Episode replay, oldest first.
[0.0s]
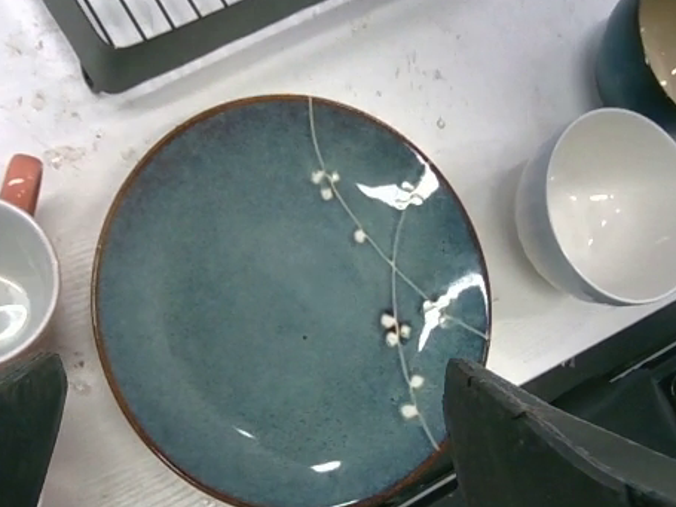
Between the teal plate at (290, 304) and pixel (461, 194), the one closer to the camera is the teal plate at (290, 304).
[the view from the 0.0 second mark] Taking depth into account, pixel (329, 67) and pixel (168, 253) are seven inches apart.
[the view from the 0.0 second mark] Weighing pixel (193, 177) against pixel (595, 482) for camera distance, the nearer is pixel (595, 482).
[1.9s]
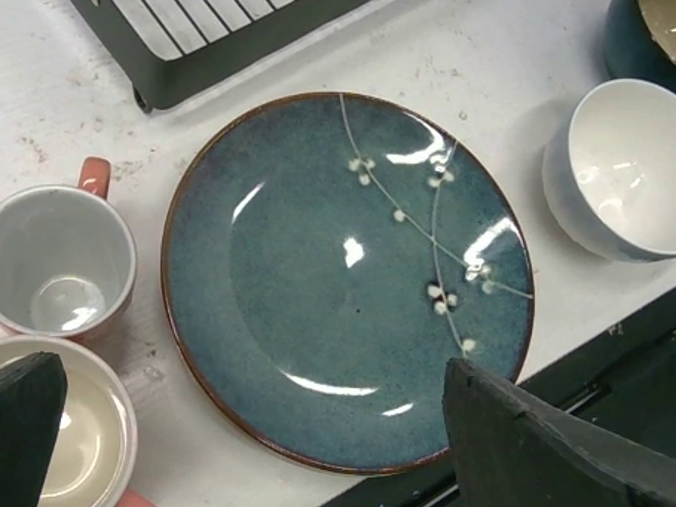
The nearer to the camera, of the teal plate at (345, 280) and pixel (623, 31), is the teal plate at (345, 280).
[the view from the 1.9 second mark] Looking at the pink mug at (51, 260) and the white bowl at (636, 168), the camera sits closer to the pink mug.
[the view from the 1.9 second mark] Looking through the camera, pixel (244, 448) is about fourteen inches away.
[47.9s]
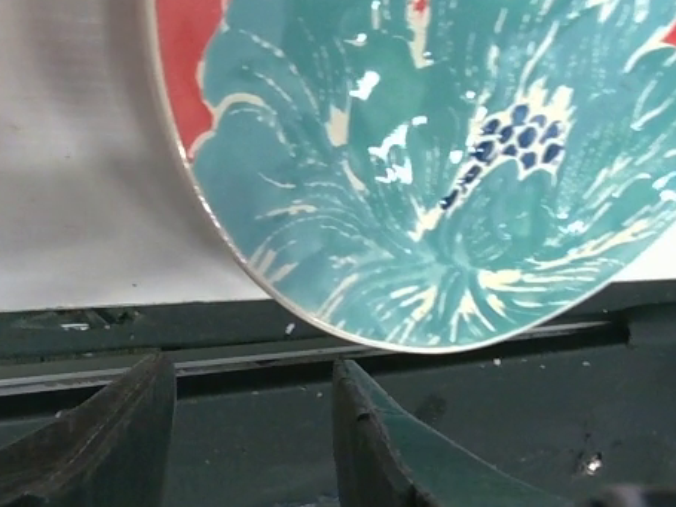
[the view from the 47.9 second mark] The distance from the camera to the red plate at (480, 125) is eight inches.
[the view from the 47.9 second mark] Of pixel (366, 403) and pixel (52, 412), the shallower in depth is pixel (366, 403).
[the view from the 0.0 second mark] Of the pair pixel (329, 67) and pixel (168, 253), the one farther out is pixel (329, 67).
